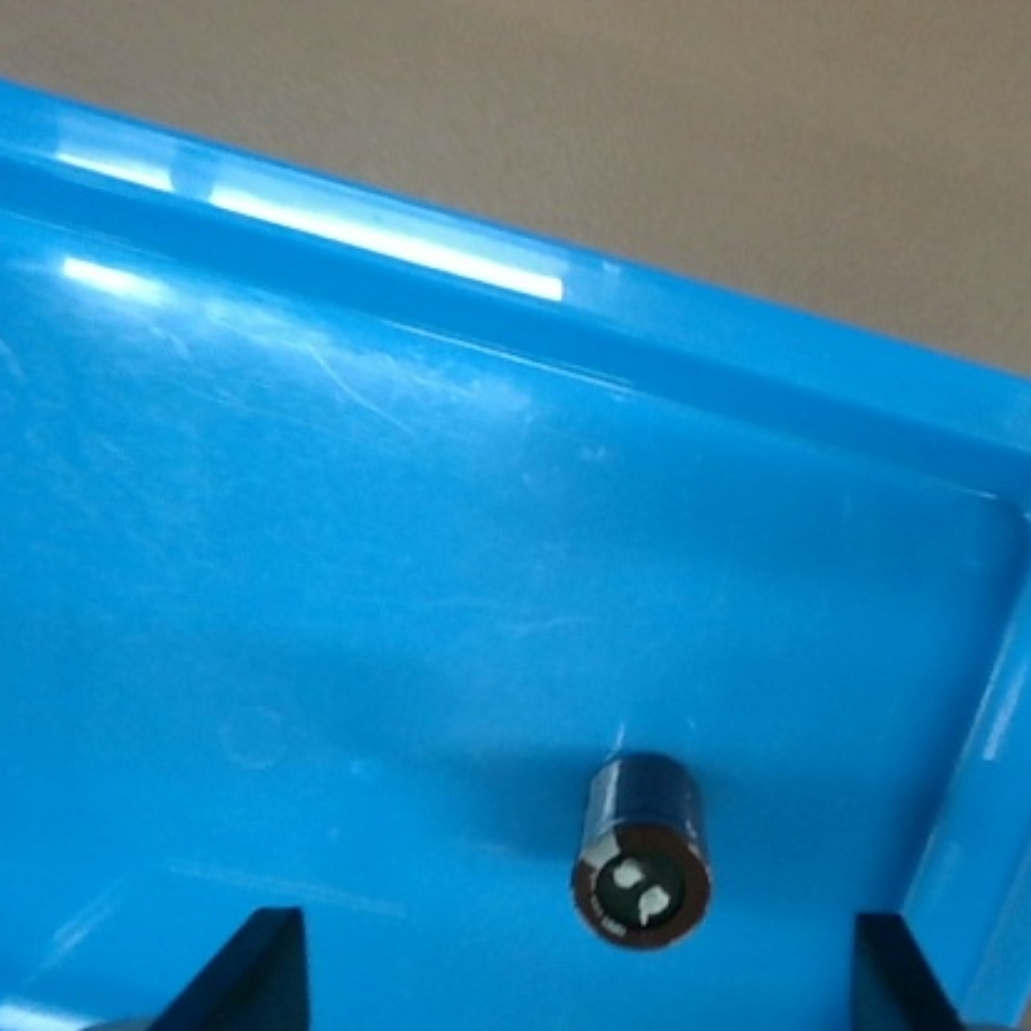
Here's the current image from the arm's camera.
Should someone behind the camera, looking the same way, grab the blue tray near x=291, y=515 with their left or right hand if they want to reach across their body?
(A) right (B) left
(A)
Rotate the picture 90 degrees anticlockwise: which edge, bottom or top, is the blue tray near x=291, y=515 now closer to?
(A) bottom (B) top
(A)
